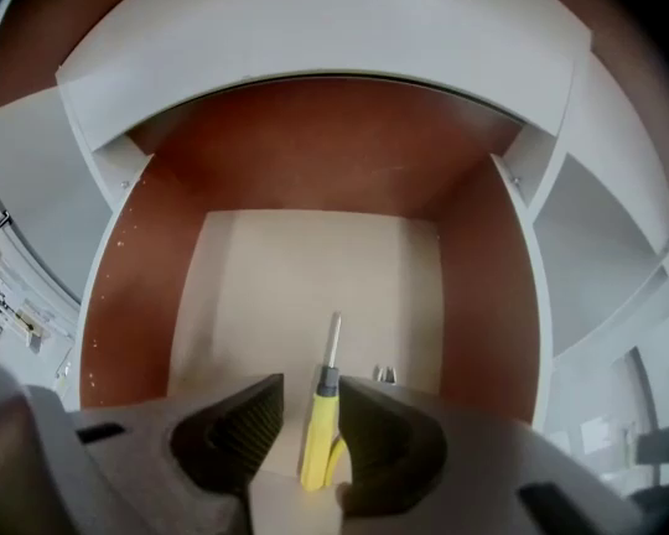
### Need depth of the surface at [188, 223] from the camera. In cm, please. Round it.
18

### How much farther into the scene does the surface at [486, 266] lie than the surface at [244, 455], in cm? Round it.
6

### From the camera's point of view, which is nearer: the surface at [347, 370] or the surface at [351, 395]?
surface at [351, 395]

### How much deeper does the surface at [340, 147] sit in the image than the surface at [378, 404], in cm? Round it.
7

